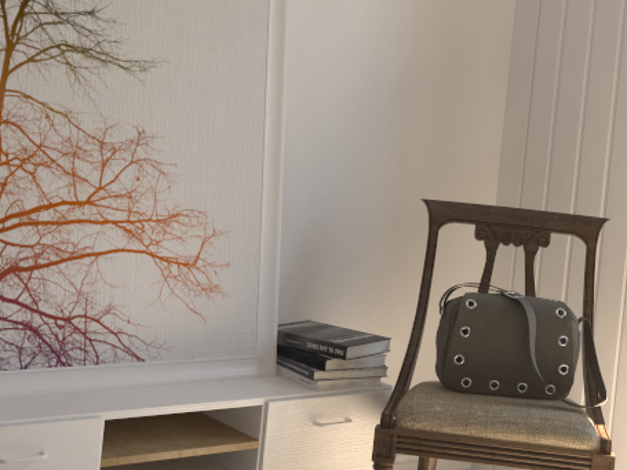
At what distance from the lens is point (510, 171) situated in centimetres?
352

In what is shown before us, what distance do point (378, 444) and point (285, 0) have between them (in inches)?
42.6

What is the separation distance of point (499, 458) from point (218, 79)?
3.52 feet

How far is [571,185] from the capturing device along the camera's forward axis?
3.33 m

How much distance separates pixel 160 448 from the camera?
2.66 m

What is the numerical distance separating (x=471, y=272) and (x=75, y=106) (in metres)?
1.37

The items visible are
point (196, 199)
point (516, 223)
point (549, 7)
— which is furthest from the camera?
point (549, 7)

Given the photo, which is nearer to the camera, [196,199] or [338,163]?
[196,199]

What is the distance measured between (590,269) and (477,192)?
58 centimetres

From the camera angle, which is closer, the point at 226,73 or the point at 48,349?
the point at 48,349

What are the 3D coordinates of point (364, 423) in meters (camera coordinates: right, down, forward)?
(0.12, 0.44, 2.94)

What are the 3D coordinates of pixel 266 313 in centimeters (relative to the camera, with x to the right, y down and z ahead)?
(-11, 19, 297)

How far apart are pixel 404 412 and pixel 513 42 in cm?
131

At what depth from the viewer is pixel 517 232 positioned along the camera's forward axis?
3080mm

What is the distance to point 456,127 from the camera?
135 inches

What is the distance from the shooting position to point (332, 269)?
325cm

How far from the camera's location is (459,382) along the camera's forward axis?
2779mm

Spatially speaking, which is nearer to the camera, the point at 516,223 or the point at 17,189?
the point at 17,189

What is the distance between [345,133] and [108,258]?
0.78 metres

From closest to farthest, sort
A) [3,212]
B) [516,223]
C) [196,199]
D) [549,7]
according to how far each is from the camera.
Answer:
[3,212], [196,199], [516,223], [549,7]

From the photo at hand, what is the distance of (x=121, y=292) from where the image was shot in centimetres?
274

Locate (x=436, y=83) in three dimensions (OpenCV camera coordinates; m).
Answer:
(0.34, -0.42, 3.36)

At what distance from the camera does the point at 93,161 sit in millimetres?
2691
